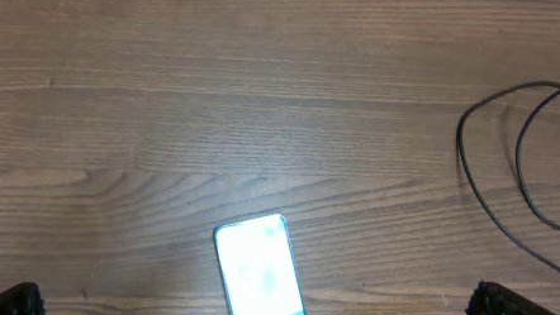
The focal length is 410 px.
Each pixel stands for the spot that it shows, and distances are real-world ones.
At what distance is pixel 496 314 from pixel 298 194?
36.8 centimetres

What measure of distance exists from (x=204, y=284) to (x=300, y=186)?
146 millimetres

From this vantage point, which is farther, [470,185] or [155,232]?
[470,185]

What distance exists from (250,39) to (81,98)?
0.651 feet

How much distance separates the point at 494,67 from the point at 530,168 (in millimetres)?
138

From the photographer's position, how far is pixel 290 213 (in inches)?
17.72

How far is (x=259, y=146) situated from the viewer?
45.6 cm

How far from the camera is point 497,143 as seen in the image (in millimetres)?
540

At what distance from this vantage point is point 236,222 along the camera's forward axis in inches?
16.94

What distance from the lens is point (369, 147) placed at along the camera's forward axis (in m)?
0.492

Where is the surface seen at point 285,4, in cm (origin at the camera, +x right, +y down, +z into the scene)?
(0.6, -18.5, 50.1)

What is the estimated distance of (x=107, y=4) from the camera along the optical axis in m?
0.442

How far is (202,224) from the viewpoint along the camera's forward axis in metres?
0.423

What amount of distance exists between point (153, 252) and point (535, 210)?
460 mm

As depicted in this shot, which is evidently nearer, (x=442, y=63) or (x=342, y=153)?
(x=342, y=153)

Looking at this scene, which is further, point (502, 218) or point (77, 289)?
point (502, 218)

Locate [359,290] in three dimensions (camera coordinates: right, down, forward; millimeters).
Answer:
(85, 145, 454)

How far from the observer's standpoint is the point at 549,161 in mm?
556

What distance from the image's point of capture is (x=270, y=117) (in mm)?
466

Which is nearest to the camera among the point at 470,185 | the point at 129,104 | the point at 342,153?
the point at 129,104

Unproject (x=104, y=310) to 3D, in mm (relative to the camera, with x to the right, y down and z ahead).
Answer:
(-170, 148, 382)

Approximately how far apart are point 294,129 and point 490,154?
255 millimetres

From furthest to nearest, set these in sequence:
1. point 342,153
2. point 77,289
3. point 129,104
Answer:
point 342,153 > point 129,104 > point 77,289
